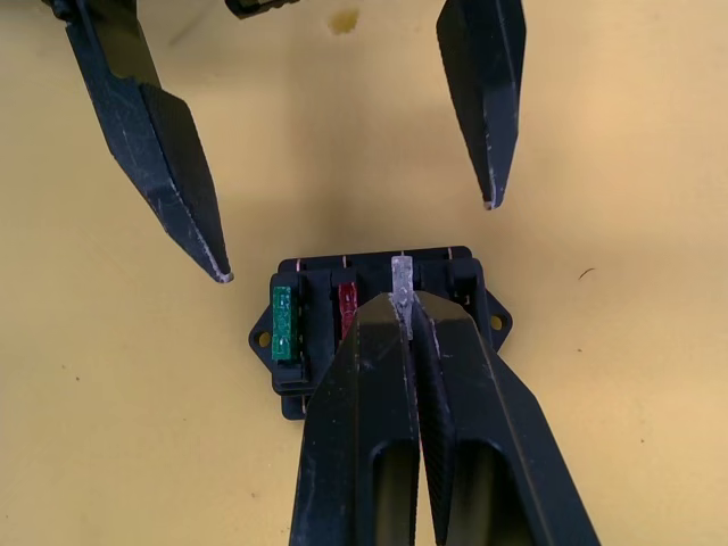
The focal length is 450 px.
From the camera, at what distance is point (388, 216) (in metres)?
0.159

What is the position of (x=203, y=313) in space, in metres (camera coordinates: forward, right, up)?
(0.150, -0.054, -0.015)

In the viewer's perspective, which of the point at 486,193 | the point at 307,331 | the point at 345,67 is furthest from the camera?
the point at 345,67

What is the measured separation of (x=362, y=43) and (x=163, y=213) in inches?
4.55

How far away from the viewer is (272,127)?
0.167 metres

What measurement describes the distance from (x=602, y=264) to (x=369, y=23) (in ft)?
0.424

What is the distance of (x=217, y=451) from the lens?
139 mm

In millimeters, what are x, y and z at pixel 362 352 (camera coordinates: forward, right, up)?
(71, 0, -13)

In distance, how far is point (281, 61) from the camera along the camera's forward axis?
174 mm

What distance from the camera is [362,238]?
157 millimetres

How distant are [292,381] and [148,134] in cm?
7.5

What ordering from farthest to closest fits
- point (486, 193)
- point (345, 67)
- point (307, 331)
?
point (345, 67) > point (307, 331) > point (486, 193)

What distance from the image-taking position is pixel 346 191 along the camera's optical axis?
0.161 metres

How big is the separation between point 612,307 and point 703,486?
59 mm

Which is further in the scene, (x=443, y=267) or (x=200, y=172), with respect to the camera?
(x=443, y=267)

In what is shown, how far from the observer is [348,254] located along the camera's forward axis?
0.156m

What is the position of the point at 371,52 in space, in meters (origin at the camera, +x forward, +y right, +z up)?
(0.175, 0.003, 0.086)

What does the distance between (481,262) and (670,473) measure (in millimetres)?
87

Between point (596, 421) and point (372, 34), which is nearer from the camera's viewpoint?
point (596, 421)

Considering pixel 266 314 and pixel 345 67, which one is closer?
pixel 266 314

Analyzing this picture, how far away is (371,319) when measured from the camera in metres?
0.081

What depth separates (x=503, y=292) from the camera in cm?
15.1

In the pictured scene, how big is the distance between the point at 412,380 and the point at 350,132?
0.122 m
